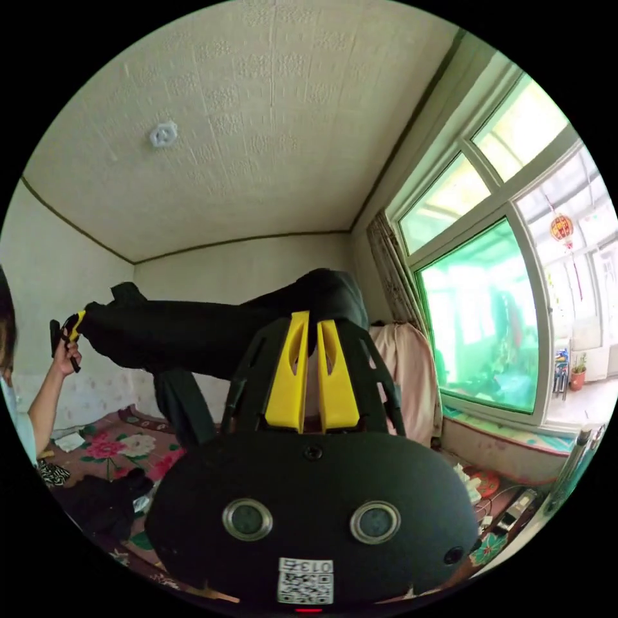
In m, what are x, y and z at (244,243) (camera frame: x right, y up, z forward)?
(-0.946, 1.014, 2.402)

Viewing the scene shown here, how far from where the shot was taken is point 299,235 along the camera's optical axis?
2476 mm

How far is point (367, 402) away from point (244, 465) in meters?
0.05

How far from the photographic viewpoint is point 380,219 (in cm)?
151.7

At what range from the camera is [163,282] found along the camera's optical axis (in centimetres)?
223.7

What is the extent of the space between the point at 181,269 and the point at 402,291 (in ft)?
9.44

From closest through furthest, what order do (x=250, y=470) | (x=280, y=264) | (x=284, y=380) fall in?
(x=250, y=470) < (x=284, y=380) < (x=280, y=264)

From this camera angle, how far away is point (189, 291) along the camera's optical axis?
2.25 m

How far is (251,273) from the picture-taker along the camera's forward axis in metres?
2.36

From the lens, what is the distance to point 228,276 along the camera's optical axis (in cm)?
232.8

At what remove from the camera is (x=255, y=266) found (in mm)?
2378

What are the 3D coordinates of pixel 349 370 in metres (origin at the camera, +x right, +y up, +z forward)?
(0.018, -0.025, 0.078)

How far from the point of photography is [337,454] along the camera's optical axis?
44 mm

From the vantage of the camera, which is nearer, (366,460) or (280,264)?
(366,460)

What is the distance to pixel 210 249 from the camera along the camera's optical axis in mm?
2347

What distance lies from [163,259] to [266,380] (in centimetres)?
331.8

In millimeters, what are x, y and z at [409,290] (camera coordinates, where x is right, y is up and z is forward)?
(805, 196, 1338)

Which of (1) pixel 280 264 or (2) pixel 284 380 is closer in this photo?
(2) pixel 284 380

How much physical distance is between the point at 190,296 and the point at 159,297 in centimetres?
59.3

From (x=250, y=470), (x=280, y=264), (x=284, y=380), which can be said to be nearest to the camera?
(x=250, y=470)

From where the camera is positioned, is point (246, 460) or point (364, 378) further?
point (364, 378)

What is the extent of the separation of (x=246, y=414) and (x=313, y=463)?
0.03m

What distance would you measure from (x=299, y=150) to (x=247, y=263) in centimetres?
165.1
